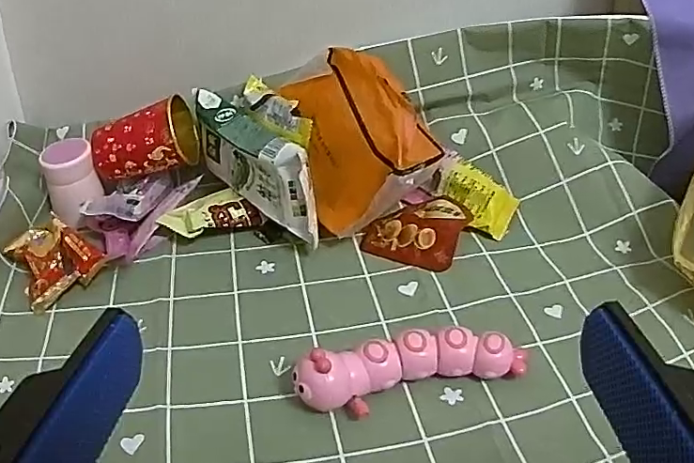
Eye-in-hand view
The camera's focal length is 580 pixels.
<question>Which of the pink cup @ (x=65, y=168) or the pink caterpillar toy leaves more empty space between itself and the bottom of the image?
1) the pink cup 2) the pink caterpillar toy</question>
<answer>1</answer>
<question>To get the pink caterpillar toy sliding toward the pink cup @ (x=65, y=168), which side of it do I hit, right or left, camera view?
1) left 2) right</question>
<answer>2</answer>
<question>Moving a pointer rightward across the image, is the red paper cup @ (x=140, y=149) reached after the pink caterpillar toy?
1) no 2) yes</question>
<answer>1</answer>
